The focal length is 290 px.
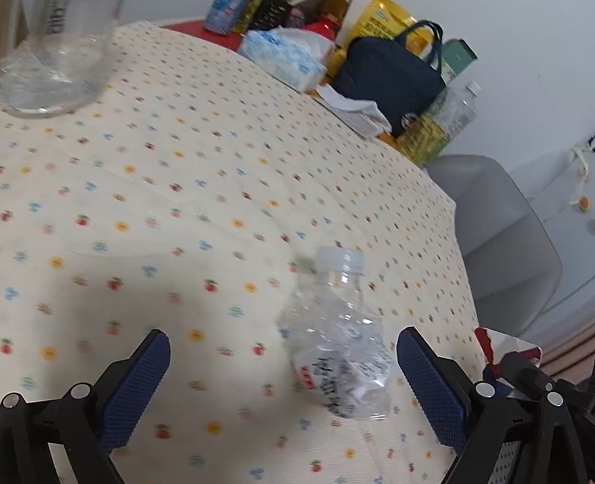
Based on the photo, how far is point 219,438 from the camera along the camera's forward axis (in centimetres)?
11.3

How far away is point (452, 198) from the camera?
0.639 metres

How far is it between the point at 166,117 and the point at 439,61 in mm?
622

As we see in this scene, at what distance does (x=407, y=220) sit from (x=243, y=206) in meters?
0.243

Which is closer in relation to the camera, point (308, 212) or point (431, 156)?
point (308, 212)

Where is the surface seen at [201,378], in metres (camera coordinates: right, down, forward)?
(-0.048, 0.069, 0.127)

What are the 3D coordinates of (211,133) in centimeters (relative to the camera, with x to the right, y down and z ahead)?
(-7.9, -10.2, 24.6)

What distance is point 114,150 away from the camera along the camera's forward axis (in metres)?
0.175

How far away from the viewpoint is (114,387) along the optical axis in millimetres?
63

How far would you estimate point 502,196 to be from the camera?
23.11 inches

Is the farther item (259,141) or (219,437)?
(259,141)

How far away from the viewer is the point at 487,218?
0.602m

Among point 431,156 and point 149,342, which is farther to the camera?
point 431,156

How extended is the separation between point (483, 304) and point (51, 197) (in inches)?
28.88

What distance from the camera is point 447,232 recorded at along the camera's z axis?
17.48 inches

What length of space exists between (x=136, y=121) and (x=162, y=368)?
20.7 centimetres

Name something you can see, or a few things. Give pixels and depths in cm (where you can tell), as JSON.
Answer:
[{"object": "large clear jar", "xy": [59, 32]}, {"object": "flowered tablecloth", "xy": [143, 195], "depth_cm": 16.9}, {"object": "grey chair", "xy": [501, 242], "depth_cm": 57.2}, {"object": "crushed clear plastic bottle", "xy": [341, 344]}]

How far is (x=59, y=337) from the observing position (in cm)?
9.6
